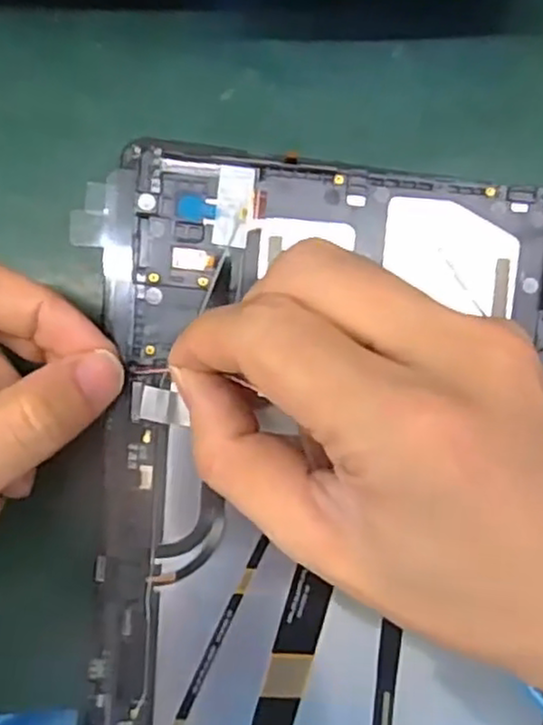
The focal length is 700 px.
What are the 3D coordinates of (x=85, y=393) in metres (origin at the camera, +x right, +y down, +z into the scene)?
(-0.053, 0.009, 0.200)

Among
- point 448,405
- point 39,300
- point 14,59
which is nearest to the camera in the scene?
point 448,405

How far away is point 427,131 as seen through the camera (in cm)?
28.0

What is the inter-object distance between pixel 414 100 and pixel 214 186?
0.10m

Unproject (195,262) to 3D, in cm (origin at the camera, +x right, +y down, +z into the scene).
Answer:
(-2.3, -2.9, 21.7)

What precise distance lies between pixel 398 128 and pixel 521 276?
0.284 ft

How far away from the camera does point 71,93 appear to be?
275 mm

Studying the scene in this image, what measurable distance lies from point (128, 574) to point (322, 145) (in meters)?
0.17

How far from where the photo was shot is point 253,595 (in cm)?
22.2

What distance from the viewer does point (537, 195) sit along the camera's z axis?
22.5 cm

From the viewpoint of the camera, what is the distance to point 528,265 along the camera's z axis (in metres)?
0.23

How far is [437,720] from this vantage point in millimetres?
274

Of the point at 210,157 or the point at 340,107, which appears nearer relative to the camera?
the point at 210,157

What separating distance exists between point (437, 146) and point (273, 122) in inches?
2.50

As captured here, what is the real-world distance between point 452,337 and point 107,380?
3.98 inches

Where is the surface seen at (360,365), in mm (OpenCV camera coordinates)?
(19, 1, 149)

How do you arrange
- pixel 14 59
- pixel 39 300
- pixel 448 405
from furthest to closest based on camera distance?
pixel 14 59
pixel 39 300
pixel 448 405

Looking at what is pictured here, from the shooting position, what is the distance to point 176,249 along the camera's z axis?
0.710 ft

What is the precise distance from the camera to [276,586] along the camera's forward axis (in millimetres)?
223

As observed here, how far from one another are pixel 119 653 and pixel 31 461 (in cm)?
7.6

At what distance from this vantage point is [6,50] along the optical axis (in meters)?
0.28

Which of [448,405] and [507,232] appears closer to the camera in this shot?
[448,405]

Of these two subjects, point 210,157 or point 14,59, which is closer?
point 210,157
